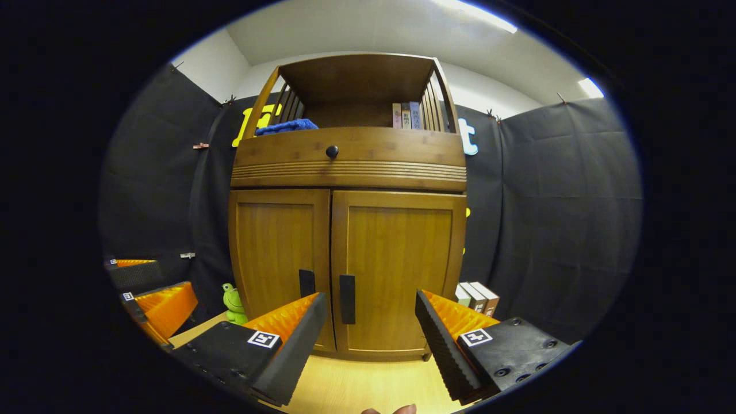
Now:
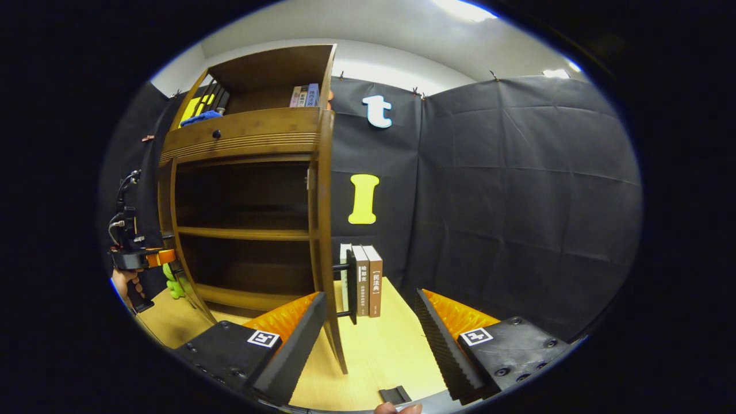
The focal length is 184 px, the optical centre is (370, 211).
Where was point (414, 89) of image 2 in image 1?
[488, 112]
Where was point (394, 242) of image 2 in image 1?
[478, 275]
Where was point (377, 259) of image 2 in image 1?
[493, 296]
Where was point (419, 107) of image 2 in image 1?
[497, 132]
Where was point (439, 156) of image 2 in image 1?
[524, 184]
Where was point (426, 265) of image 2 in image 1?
[506, 297]
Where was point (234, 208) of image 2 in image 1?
hidden
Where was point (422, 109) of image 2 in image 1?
[500, 134]
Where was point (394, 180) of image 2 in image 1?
[482, 210]
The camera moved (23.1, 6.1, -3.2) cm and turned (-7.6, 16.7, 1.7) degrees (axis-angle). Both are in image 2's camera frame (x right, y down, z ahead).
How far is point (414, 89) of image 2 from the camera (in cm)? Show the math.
Match in image 1: (488, 112)
Lens distortion: too large to triangulate
Estimated depth ≈ 116.7 cm
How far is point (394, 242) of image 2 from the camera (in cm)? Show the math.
Match in image 1: (478, 275)
Lens distortion: too large to triangulate
Estimated depth ≈ 125.5 cm
